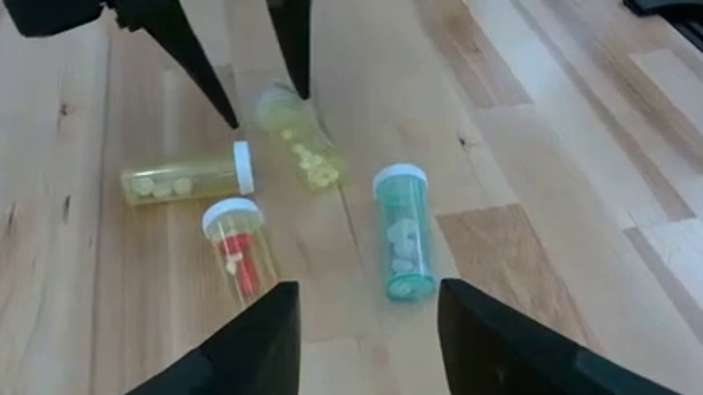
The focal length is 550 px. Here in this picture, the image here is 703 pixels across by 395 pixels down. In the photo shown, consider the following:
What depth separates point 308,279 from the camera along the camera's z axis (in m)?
0.247

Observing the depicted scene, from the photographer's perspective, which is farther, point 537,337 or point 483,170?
point 483,170

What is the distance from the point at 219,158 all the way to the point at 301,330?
9.8cm

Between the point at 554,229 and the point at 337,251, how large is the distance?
109 mm

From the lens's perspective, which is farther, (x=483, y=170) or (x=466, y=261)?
(x=483, y=170)

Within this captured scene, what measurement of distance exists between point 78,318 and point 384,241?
139mm

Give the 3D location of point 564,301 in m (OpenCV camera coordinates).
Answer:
(0.095, 0.047, 0.248)

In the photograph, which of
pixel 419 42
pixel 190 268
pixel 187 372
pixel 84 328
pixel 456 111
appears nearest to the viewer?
pixel 187 372

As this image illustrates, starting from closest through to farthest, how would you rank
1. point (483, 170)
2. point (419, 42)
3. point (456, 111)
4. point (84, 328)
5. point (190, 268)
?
point (84, 328) → point (190, 268) → point (483, 170) → point (456, 111) → point (419, 42)

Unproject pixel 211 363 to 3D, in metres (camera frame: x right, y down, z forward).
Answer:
(-0.018, 0.022, 0.069)

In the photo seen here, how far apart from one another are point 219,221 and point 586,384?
196 mm

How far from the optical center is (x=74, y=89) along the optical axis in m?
0.326

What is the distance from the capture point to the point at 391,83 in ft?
1.138

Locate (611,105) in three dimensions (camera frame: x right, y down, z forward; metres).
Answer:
(0.160, -0.057, 0.345)

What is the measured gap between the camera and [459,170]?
0.299 m

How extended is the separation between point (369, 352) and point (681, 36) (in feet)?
1.124

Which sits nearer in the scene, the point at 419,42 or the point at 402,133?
the point at 402,133

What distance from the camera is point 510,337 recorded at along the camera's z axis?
7.9 centimetres

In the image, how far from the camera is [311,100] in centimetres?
33.2

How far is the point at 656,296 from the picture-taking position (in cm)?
25.3

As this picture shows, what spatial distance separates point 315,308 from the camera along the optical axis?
0.238m

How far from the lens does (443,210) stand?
0.279 meters

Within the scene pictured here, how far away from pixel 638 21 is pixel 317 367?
1.175 ft
